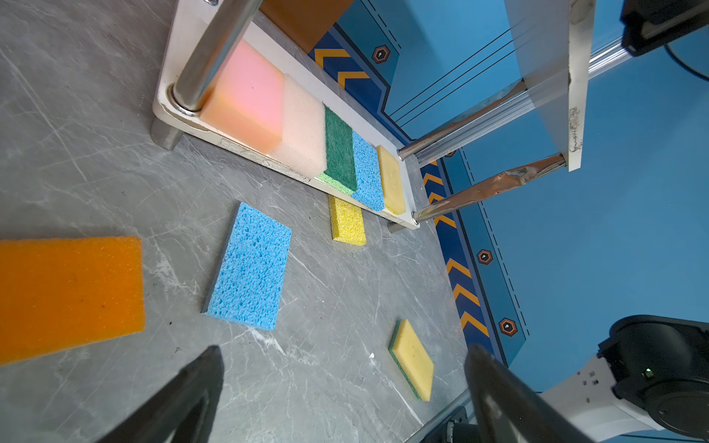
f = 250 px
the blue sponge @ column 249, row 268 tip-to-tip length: 120 mm
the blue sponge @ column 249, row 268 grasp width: 73 mm
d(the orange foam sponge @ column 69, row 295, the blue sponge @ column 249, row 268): 135 mm
